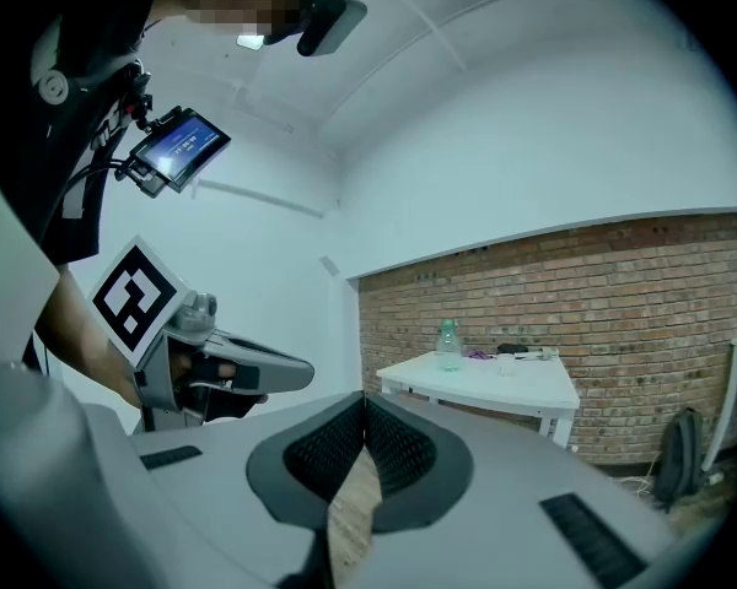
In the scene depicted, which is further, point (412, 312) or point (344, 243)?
point (344, 243)

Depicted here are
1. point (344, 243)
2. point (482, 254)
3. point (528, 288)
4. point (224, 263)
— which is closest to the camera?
point (528, 288)

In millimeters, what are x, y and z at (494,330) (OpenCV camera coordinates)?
(763, 213, 999)

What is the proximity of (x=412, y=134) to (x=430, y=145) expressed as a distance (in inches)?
10.87

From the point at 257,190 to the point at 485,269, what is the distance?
1.923 meters

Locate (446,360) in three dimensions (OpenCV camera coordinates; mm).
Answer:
(356, 296, 786)

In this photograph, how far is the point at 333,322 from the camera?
1.826m

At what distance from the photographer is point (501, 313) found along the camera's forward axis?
976 millimetres

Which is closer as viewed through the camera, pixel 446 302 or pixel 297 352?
pixel 446 302

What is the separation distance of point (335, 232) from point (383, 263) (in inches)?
31.21

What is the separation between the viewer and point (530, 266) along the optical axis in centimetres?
87.0

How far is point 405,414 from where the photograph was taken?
0.251ft

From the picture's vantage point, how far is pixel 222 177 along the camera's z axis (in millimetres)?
1196

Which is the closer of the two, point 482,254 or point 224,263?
point 482,254

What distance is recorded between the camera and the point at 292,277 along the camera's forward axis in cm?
161.3

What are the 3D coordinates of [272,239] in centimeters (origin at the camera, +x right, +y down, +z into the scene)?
(-84.5, -48.8, 150.2)

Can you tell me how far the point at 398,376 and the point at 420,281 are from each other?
80.7cm

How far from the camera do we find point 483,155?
3.022 ft

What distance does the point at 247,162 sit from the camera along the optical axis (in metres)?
1.333

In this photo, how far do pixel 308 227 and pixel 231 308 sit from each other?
3.413 ft

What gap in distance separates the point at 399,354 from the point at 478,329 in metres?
0.670

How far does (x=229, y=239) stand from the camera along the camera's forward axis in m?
1.254

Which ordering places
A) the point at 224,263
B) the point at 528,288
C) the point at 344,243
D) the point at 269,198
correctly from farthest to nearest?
the point at 344,243, the point at 269,198, the point at 224,263, the point at 528,288
